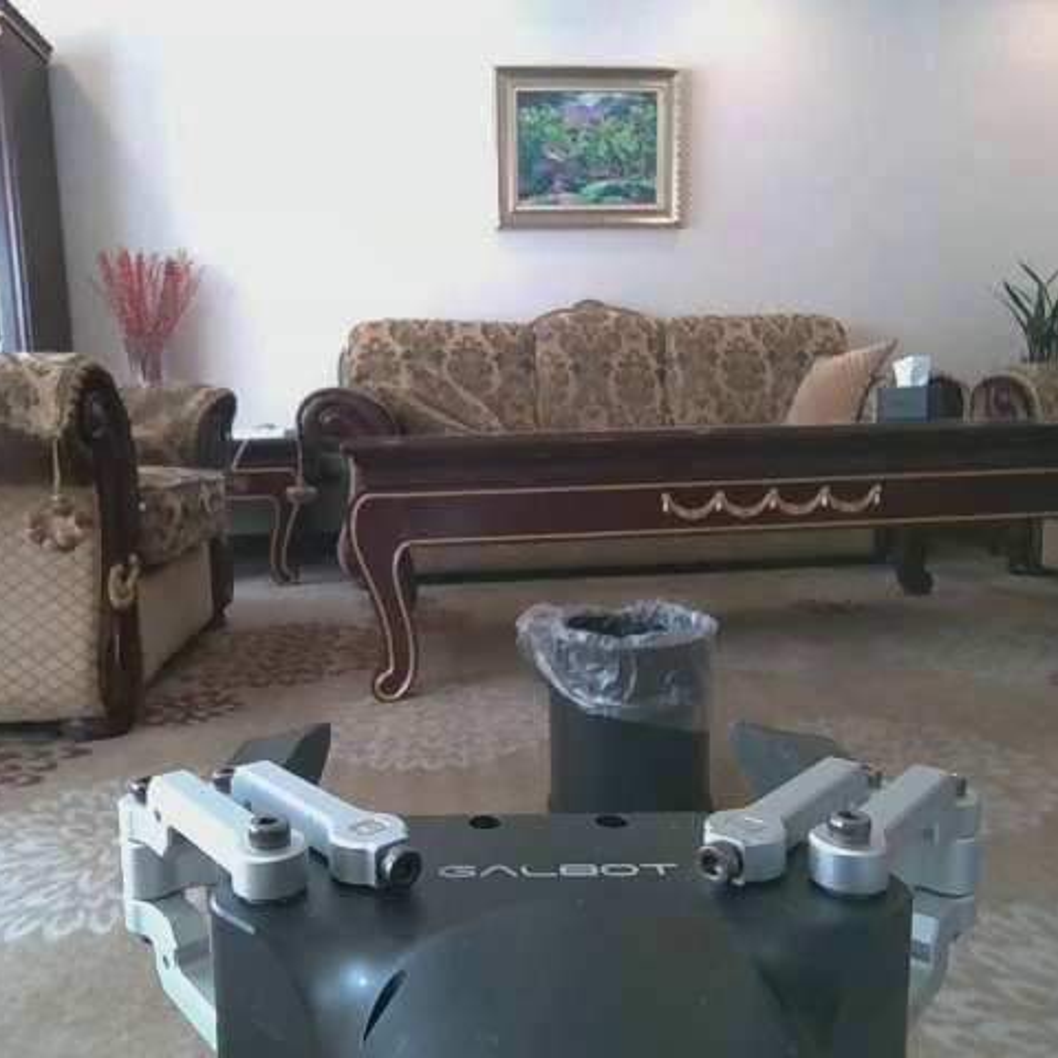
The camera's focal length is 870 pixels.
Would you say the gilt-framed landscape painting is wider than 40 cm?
Yep
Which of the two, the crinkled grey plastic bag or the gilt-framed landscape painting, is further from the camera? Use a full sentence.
Between the crinkled grey plastic bag and the gilt-framed landscape painting, the more distant from the lens is the gilt-framed landscape painting.
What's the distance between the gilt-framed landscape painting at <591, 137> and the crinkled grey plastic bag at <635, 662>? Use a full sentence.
The straight-line distance between the gilt-framed landscape painting at <591, 137> and the crinkled grey plastic bag at <635, 662> is 323 cm.
